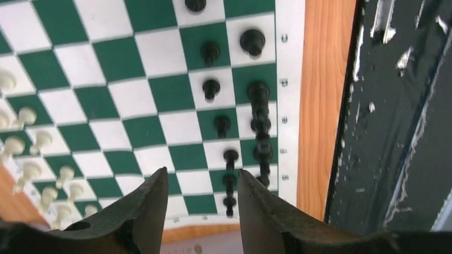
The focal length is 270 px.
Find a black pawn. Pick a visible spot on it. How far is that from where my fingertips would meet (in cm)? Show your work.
Where the fingertips would meet: at (202, 173), depth ≈ 14.9 cm
Black pawn: at (252, 41), depth ≈ 20.3 cm
Ahead = object depth - fingertip depth = 20.3 - 14.9 = 5.4 cm
Right of the fingertips ≈ 3.7 cm
Down from the fingertips ≈ -9.4 cm
Straight-line distance = √(ahead² + right² + down²) = √(5.4² + 3.7² + (-9.4)²) = 11.5 cm
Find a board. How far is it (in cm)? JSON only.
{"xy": [95, 49], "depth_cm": 22.3}
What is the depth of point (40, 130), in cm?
27.8
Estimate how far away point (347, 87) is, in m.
0.230
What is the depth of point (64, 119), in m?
0.268
